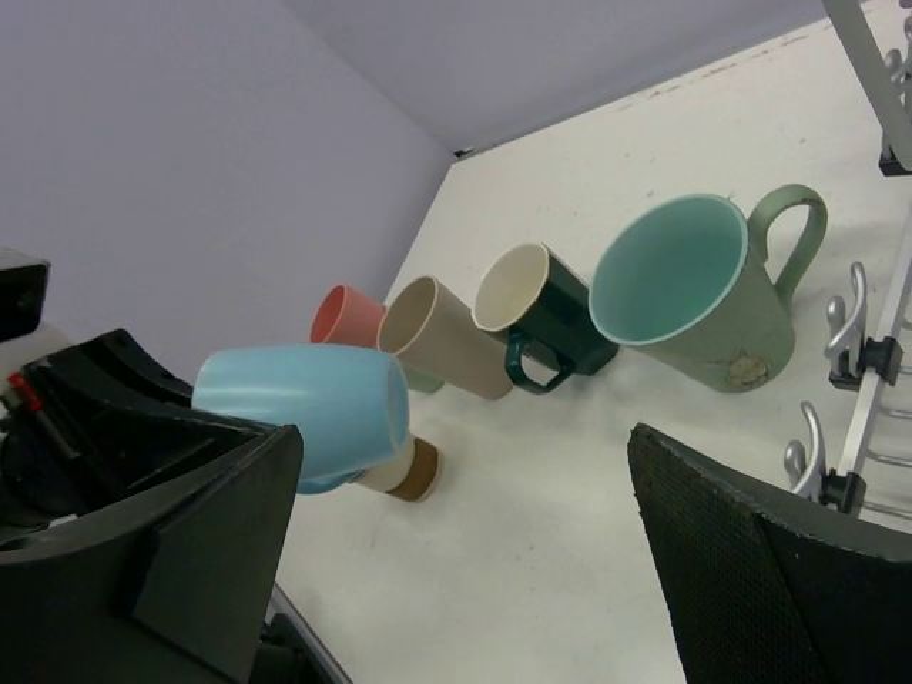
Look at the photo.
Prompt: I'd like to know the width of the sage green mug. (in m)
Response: ~0.119 m

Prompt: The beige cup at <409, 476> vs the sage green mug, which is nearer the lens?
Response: the sage green mug

